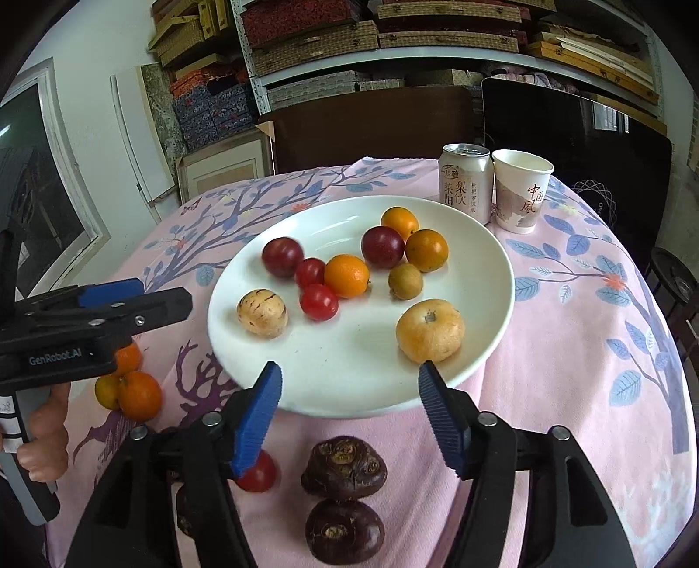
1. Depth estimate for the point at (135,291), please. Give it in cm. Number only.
16
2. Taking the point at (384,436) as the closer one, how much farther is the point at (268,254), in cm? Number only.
9
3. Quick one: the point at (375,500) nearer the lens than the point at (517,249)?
Yes
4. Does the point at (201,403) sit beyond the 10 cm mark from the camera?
Yes
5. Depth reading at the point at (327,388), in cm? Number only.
17
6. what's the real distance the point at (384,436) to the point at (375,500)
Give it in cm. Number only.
4
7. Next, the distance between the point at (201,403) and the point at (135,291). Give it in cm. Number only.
10
